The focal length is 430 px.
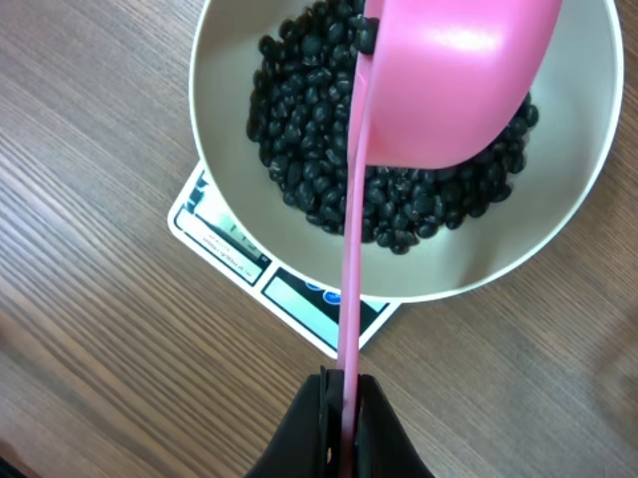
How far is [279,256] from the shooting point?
0.186m

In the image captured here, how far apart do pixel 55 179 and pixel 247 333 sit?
6.86 inches

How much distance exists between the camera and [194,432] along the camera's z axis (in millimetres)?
331

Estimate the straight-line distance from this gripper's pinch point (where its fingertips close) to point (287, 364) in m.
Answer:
0.221

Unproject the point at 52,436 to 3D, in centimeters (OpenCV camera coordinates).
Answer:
(-21.3, 15.8, 35.5)

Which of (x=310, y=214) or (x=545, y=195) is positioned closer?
(x=545, y=195)

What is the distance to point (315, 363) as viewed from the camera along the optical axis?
30.3cm

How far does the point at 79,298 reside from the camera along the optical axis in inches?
12.88

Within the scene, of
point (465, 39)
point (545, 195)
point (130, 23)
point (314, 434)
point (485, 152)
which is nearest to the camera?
point (314, 434)

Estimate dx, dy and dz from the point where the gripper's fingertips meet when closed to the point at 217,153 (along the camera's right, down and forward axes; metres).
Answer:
(-0.049, -0.072, 0.094)

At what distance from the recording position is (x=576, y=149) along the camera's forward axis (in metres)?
0.173

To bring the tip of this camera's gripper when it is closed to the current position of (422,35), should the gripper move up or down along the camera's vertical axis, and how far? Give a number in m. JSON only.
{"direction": "up", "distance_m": 0.078}

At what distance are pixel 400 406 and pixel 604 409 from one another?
0.134m

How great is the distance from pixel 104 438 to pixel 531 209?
0.352 metres

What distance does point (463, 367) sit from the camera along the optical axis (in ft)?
0.936

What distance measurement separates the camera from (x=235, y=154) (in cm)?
20.1

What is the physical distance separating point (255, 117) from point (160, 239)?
13.6 centimetres

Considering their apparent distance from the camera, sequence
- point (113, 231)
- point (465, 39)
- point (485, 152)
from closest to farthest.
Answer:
point (465, 39) → point (485, 152) → point (113, 231)

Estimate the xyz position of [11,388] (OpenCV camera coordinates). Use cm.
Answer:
(-24.4, 11.9, 35.4)

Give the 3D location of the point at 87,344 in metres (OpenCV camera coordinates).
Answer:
(-0.174, 0.080, 0.333)

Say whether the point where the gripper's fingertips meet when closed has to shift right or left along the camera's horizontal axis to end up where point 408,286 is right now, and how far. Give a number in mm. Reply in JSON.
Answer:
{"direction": "right", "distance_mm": 35}

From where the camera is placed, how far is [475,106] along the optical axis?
0.100 meters

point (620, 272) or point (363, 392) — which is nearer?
point (363, 392)

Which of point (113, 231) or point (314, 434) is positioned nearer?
point (314, 434)

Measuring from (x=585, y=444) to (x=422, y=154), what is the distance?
278 millimetres

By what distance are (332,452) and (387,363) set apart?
22.9 centimetres

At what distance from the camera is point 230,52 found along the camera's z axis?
193 millimetres
